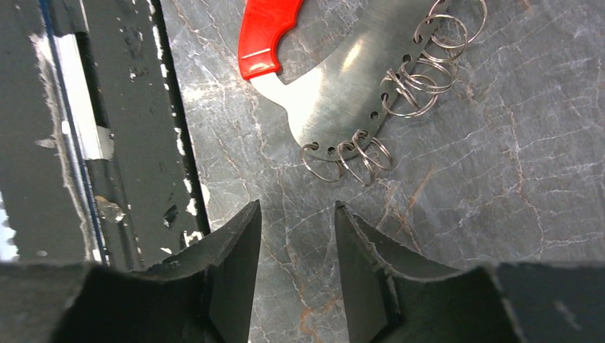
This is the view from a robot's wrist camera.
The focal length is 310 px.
[request] what is distance of point (x=359, y=194) to the camera
(Unit: inches) No need to be exact.
[reply] Approx. 6 inches.
[request] Looking at this photo, what's the depth of point (x=499, y=195)? (Unit: inches) No need to be exact.
[reply] Approx. 6 inches.
[request] Tell me the distance from the viewpoint to point (x=153, y=74). (Unit: inches) No need to be exact.
[reply] Approx. 6 inches.
